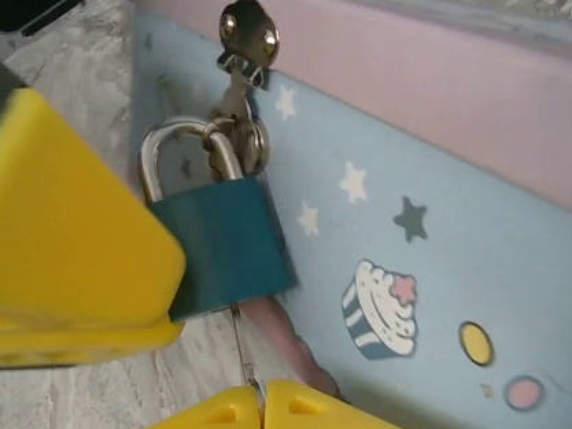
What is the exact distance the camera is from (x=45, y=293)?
0.241ft

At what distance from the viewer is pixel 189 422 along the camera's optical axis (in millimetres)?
77

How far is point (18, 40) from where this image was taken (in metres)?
0.628

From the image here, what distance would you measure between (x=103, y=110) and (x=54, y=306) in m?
0.364

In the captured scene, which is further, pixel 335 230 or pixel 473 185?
pixel 335 230

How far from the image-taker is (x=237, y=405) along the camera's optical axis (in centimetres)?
8.2

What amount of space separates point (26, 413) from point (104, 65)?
0.312 metres

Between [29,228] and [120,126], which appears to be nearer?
[29,228]

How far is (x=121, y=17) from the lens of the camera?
51.7cm

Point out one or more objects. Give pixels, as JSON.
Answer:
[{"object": "thin key", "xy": [248, 368]}, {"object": "light-blue cartoon tin", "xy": [472, 251]}, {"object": "teal padlock", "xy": [227, 247]}]

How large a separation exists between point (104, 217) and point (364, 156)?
0.052 meters

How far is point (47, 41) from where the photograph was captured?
0.566 m

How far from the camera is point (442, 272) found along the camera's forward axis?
0.098 metres

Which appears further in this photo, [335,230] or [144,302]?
[335,230]

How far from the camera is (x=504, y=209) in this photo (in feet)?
0.287

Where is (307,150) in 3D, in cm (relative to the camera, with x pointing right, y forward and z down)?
(0.5, 11.7, -1.4)

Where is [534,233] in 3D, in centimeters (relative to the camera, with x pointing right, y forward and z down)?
(3.8, 8.4, 0.3)

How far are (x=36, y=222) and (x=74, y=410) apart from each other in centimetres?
19.8
